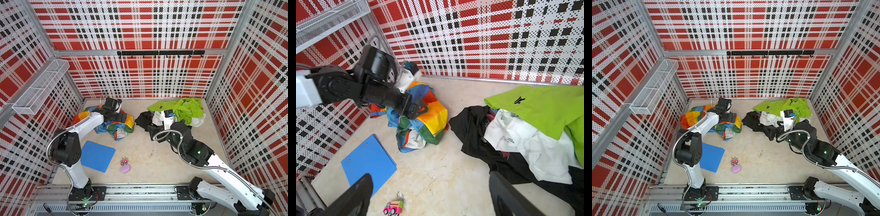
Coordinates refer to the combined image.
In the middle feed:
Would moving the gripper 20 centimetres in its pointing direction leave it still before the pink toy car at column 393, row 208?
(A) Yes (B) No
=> B
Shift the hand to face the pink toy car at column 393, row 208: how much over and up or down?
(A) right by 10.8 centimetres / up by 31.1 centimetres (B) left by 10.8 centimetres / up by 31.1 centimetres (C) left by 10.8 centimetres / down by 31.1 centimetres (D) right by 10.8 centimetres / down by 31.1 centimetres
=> C
